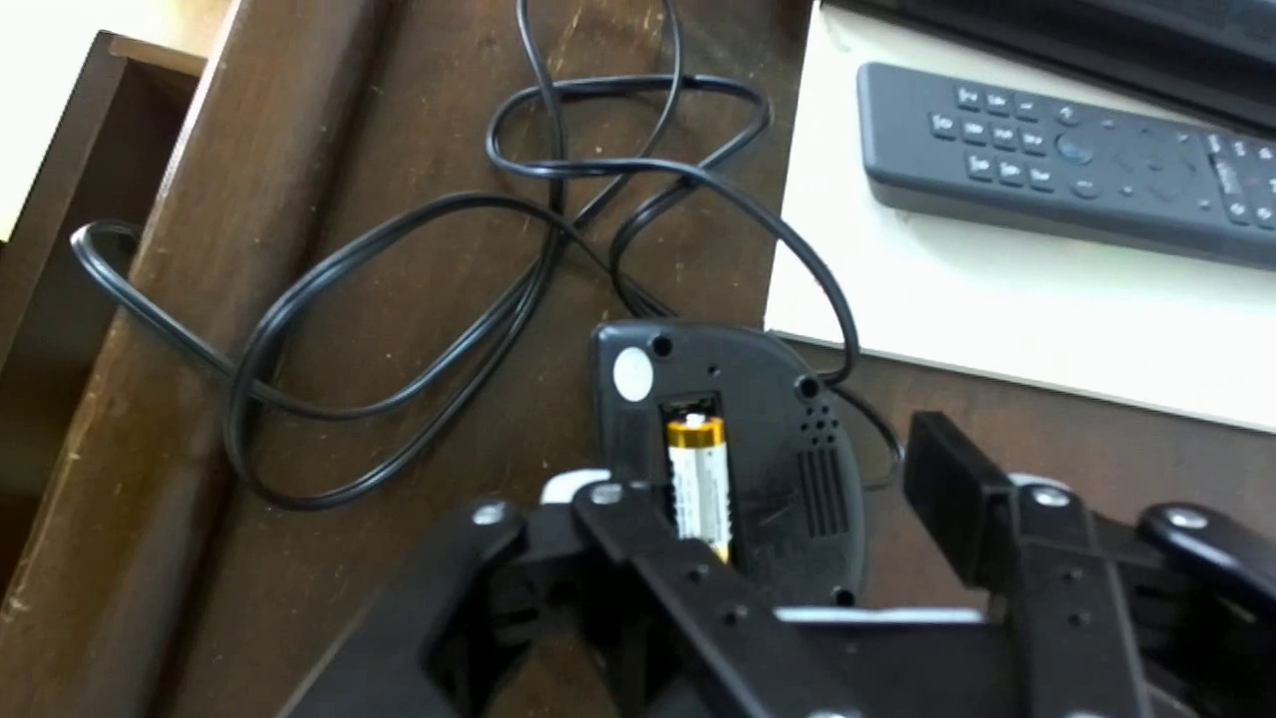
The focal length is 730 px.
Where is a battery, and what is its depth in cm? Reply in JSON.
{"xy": [693, 432], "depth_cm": 17.8}
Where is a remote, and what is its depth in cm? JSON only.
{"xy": [994, 156], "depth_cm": 20.9}
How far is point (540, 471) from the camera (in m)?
0.217
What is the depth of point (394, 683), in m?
0.081
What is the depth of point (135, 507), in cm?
18.8
